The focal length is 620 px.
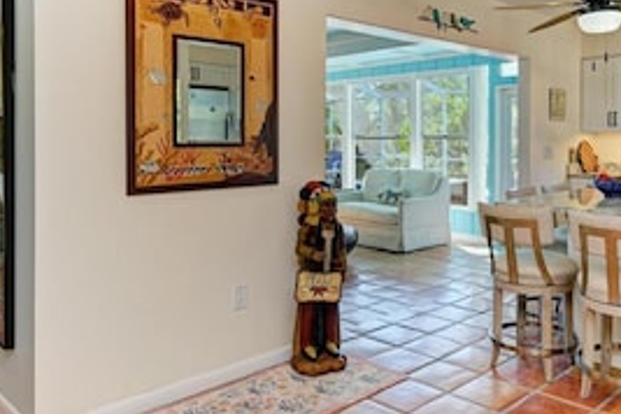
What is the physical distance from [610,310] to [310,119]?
1892mm

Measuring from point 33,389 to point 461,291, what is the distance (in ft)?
10.3

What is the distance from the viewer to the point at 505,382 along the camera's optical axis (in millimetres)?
3216

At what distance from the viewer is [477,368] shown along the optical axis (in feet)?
11.2

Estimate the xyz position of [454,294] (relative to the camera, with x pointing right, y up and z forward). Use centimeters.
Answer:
(116, -66, 490)

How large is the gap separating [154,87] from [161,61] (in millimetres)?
127

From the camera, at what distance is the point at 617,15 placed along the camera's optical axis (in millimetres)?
3198

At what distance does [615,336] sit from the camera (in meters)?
3.20

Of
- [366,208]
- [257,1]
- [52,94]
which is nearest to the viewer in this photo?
[52,94]

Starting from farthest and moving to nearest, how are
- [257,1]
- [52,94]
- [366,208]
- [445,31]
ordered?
[366,208], [445,31], [257,1], [52,94]

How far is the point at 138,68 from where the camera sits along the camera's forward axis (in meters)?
2.92

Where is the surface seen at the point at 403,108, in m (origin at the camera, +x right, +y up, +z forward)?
(1.27, 1.33, 8.05)

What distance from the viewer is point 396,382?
3305mm

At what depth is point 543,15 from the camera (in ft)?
17.4

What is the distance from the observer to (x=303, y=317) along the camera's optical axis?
137 inches

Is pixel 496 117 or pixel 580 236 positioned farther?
pixel 496 117

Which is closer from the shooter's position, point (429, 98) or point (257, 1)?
point (257, 1)

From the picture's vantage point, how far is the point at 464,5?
461 centimetres

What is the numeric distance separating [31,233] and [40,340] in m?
0.44

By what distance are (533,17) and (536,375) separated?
3406mm

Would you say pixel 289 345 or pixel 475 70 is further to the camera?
pixel 475 70

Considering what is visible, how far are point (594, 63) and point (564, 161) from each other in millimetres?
1053

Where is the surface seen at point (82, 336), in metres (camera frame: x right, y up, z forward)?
(-0.95, -0.53, 2.94)
